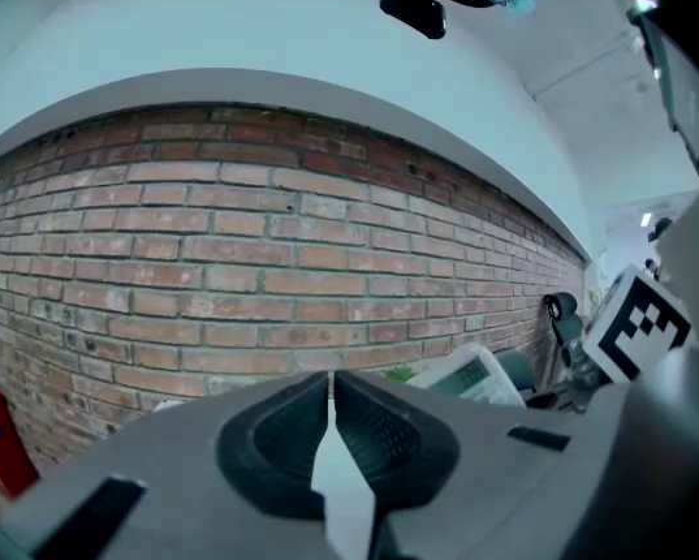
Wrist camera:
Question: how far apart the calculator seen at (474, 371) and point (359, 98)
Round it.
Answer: Approximately 20 inches

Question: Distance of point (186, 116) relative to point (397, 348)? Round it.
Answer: Approximately 31 inches

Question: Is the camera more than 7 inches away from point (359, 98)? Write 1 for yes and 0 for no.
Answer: 1

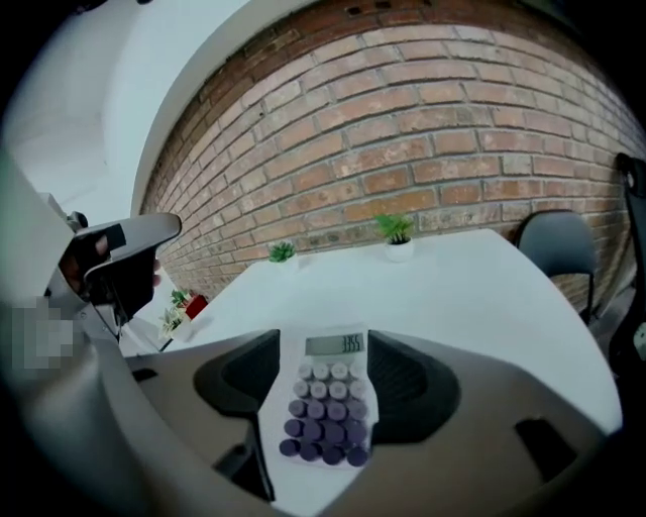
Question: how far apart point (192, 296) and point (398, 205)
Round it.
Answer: Approximately 61 inches

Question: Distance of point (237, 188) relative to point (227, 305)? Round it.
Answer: Approximately 15 inches

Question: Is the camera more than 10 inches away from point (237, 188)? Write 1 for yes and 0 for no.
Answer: 1

